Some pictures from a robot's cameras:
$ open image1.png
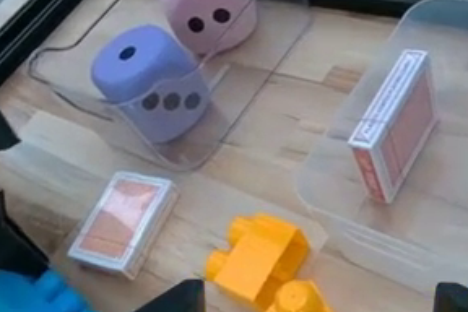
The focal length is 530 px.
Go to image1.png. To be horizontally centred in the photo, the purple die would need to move right.
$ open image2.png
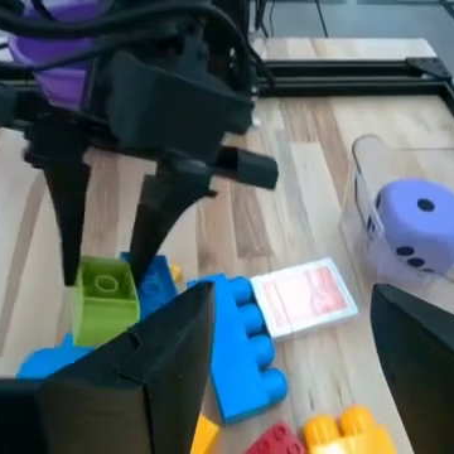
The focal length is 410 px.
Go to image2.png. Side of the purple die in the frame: right.
